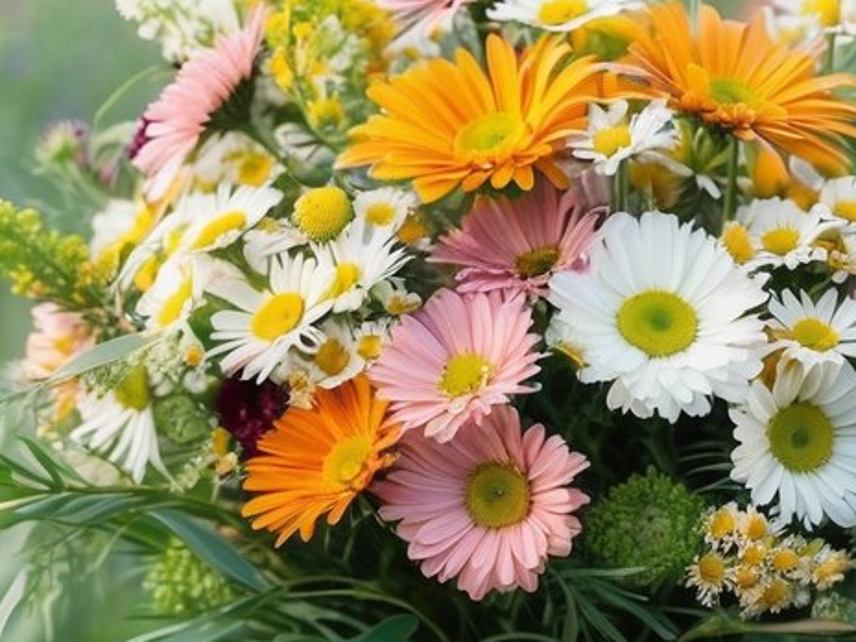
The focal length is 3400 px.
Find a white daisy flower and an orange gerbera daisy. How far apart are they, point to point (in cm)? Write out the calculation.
White daisy flower: pixel (659, 316), depth ≈ 100.4 cm
Orange gerbera daisy: pixel (478, 118), depth ≈ 102.7 cm
Offset in the image plane ≈ 8.0 cm
Depth offset = 102.7 − 100.4 = 2.3 cm
Total distance = √(offset in the image plane² + depth offset²) = √(8.0² + 2.3²) = 8.3 cm
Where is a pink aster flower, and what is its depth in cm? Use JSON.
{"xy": [484, 502], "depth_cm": 101.8}
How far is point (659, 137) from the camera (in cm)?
102.5
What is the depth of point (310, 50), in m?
1.065
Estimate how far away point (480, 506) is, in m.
1.017
